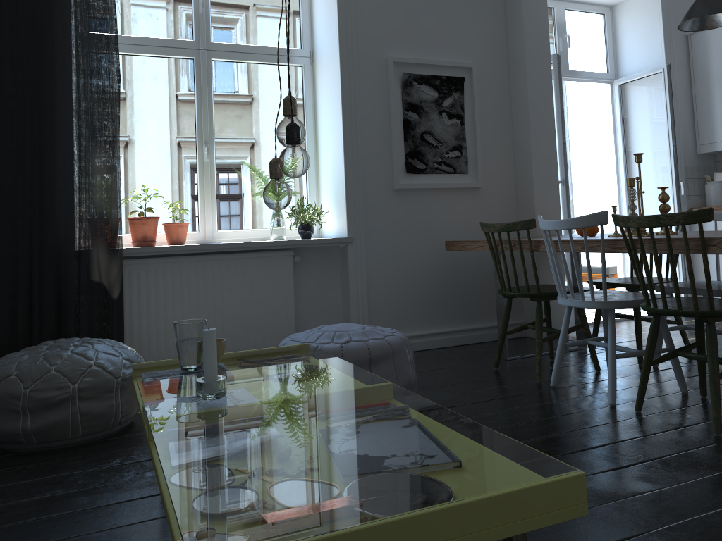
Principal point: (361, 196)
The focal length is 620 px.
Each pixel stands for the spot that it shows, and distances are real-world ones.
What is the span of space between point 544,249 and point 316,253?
1.50 meters

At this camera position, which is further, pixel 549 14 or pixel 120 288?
pixel 549 14

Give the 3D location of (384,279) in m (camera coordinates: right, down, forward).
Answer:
(0.15, 0.54, 4.05)

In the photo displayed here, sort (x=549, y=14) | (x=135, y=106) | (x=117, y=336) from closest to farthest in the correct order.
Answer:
(x=117, y=336)
(x=135, y=106)
(x=549, y=14)

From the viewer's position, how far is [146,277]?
350cm

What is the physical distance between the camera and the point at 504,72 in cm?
455

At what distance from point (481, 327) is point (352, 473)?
530cm

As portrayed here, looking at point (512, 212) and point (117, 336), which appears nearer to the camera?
point (117, 336)

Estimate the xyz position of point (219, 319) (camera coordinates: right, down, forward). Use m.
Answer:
(-0.83, 0.72, 3.64)

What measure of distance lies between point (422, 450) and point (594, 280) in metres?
5.22

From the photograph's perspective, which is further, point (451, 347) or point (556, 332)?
point (451, 347)

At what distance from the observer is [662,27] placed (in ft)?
17.0

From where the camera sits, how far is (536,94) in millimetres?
4396

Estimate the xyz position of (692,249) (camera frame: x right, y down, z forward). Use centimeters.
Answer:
(125, 20, 235)

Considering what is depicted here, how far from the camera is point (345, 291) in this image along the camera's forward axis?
3983 mm

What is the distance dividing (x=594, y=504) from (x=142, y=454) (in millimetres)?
1586

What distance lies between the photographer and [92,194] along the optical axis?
3290mm

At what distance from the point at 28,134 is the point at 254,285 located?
1.47m

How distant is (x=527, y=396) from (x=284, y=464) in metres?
6.72

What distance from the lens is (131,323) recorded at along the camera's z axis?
3454 millimetres

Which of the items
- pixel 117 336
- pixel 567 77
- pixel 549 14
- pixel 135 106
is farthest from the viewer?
pixel 549 14

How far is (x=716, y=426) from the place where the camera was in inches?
88.7

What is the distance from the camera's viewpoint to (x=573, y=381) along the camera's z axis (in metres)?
3.11
